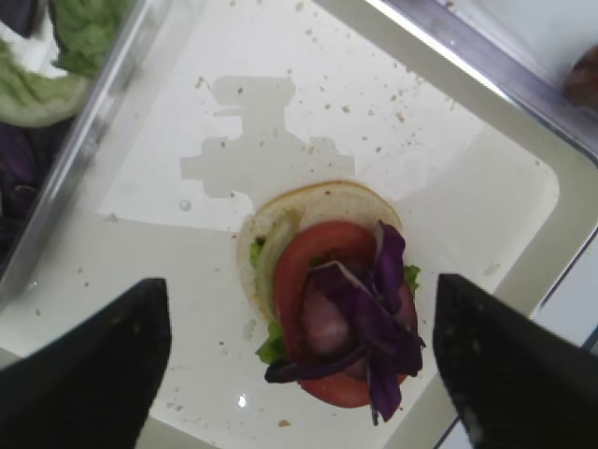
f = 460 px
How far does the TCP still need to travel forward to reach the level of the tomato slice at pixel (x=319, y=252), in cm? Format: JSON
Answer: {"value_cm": 9.1}
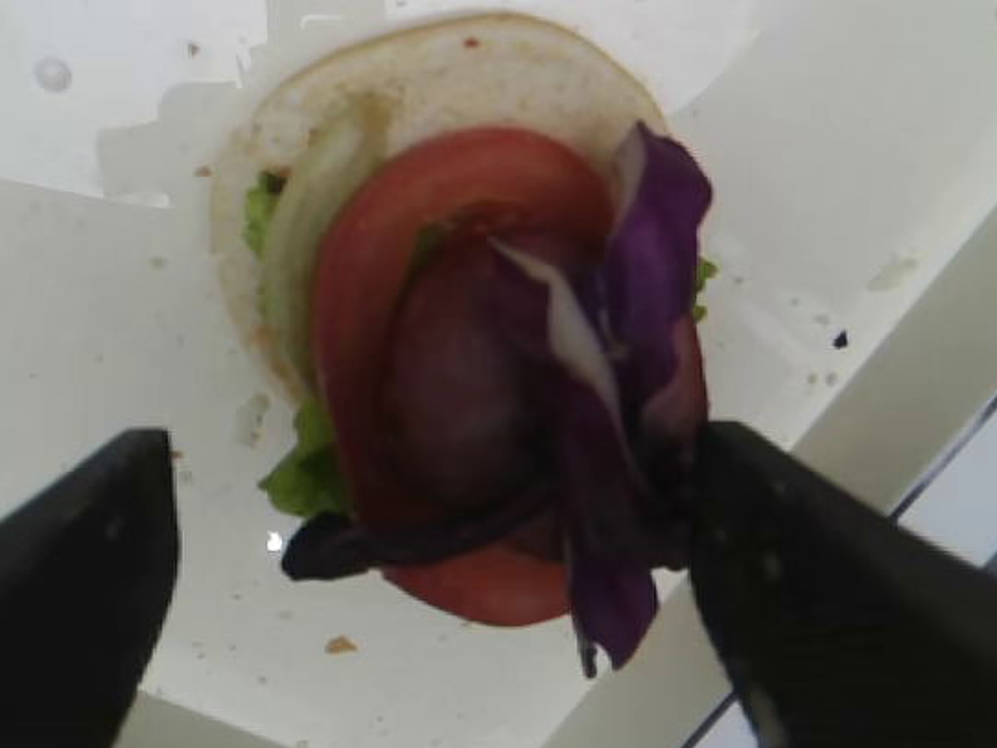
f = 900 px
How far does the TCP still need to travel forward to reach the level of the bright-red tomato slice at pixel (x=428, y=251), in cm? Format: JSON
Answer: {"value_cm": 3.6}
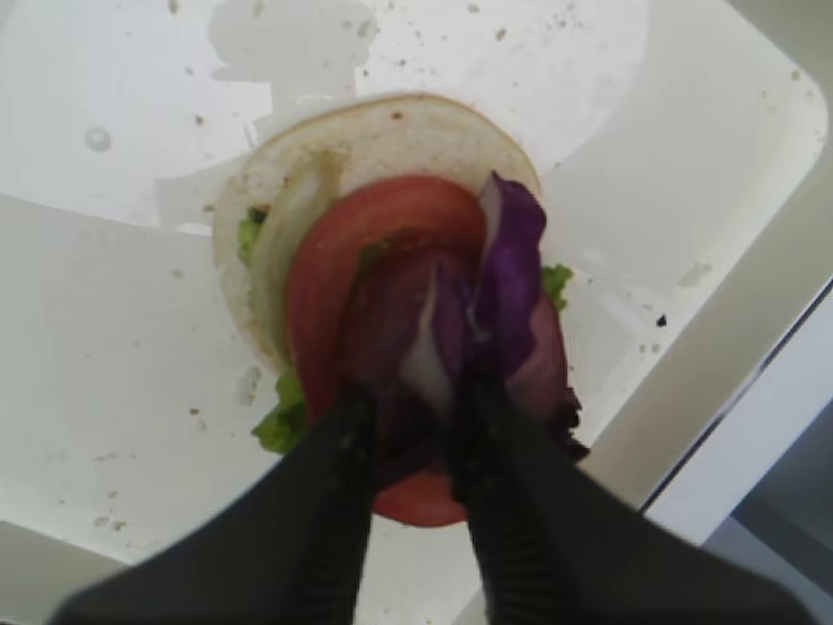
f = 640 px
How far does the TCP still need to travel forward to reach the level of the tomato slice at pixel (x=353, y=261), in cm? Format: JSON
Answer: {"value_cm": 3.5}
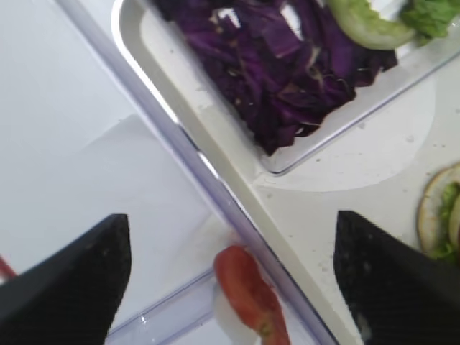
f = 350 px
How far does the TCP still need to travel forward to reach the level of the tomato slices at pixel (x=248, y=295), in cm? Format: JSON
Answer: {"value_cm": 6.7}
